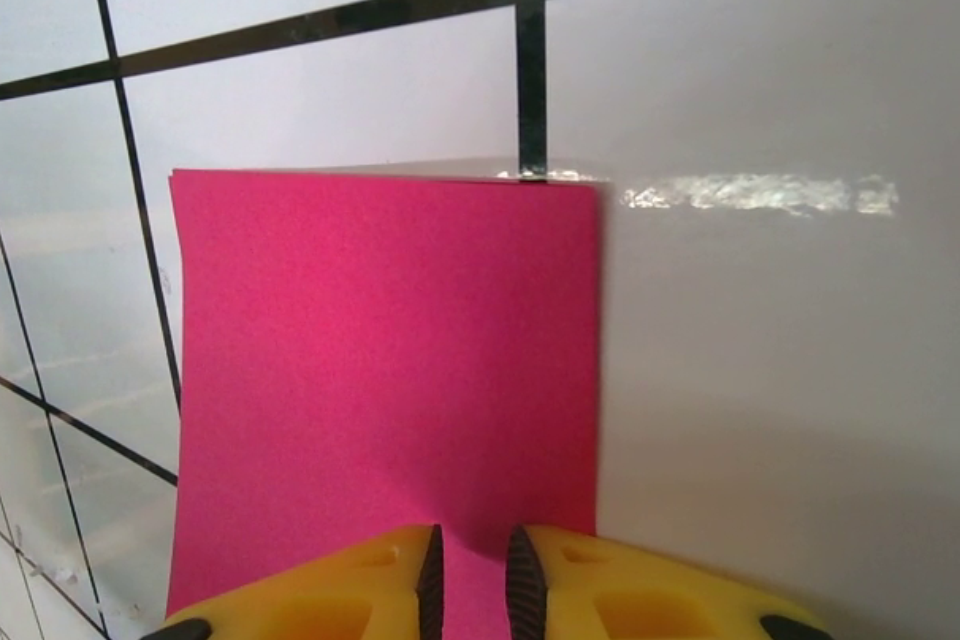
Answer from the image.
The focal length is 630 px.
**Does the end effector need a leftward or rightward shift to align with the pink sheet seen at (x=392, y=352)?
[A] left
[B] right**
A

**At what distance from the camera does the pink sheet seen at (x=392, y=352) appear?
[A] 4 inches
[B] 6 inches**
A

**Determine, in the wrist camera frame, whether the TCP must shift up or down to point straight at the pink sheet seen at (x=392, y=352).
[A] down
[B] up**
B

